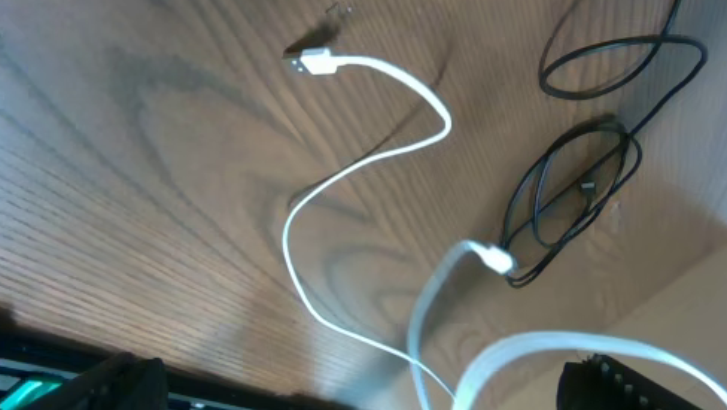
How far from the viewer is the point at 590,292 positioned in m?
0.773

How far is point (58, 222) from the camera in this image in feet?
0.821

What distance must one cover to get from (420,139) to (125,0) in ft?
0.653

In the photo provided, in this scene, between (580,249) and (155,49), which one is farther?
(580,249)

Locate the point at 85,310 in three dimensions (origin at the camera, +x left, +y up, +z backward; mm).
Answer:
(174, -66, -300)

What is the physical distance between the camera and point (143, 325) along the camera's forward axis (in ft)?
1.096

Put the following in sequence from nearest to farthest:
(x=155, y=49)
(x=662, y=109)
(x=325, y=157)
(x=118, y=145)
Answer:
(x=155, y=49) → (x=118, y=145) → (x=325, y=157) → (x=662, y=109)

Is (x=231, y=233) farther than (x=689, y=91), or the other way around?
(x=689, y=91)

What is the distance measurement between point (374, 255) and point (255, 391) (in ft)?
0.643

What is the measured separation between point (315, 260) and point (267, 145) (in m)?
0.124

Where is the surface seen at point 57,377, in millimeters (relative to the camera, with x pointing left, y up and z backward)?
(192, -108, -299)

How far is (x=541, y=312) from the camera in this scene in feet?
2.377

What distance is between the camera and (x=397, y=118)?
31.3cm

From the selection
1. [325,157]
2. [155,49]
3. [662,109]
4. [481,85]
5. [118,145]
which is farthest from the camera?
[662,109]

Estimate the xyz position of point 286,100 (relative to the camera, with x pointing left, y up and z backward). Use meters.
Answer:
(0.042, 0.057, -0.265)

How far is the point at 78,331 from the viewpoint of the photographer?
309 millimetres

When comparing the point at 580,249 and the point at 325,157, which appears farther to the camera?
the point at 580,249

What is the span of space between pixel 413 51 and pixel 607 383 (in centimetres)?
23.1

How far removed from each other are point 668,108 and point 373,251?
0.329 m

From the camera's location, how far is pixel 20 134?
0.212 metres

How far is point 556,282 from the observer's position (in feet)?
2.182

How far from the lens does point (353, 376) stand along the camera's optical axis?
563 mm

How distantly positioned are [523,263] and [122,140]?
1.514ft
